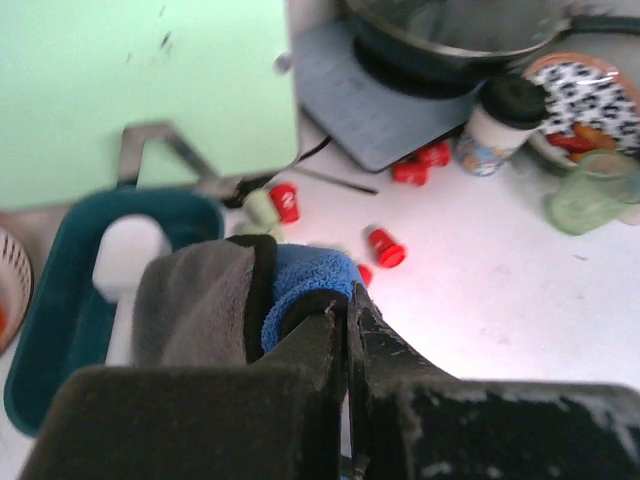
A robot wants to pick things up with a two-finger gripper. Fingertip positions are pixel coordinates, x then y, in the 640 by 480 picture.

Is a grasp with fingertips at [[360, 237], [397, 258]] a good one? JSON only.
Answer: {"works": false, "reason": "finger_hits_object"}

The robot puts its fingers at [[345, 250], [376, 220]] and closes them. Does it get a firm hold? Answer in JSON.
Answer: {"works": false, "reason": "slips"}

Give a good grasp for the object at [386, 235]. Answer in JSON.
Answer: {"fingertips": [[358, 271], [402, 235]]}

